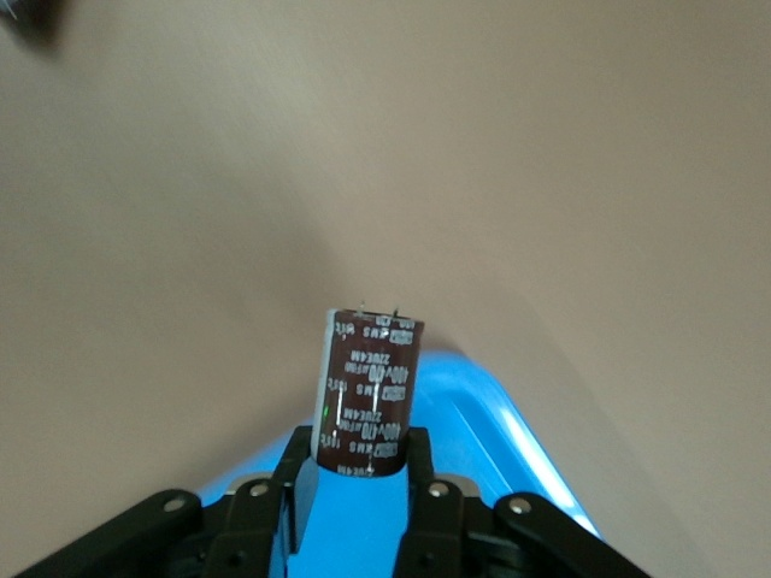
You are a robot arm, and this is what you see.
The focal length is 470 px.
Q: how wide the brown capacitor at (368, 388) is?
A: 2.8 cm
